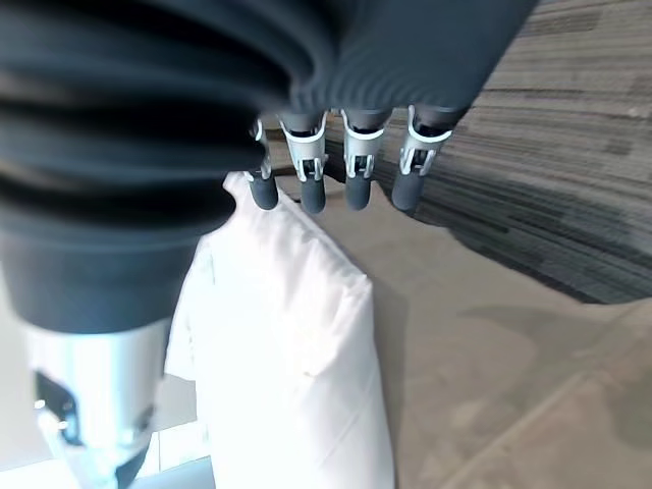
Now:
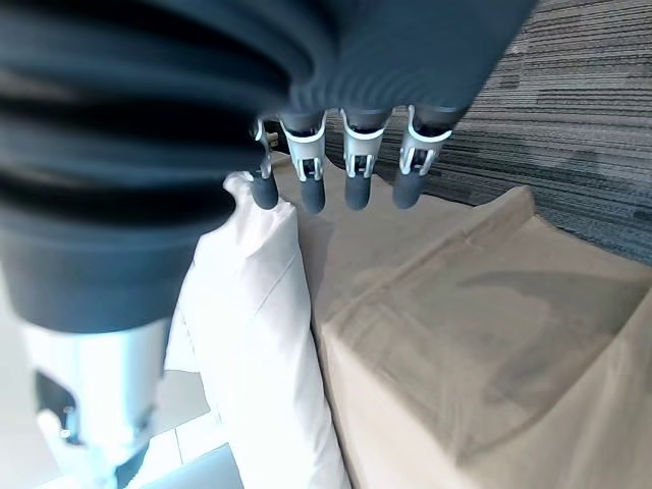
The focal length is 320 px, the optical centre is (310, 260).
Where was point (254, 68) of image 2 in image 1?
on the gripper
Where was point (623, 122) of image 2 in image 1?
out of view
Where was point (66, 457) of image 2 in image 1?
on the gripper
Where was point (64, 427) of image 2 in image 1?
on the gripper
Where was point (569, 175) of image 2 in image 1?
out of view
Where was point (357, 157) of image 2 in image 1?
on the gripper
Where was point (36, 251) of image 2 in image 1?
on the gripper
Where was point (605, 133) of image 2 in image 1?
out of view
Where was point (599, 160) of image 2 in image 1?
out of view
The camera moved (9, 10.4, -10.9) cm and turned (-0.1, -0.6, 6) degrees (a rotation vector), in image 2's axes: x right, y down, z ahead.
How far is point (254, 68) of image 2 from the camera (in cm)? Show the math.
Same point in image 1: it moves with the camera, so can't triangulate
Estimated depth ≈ 5.6 cm
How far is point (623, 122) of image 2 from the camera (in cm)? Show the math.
Same point in image 1: out of view, so can't triangulate
Estimated depth ≈ 47.3 cm
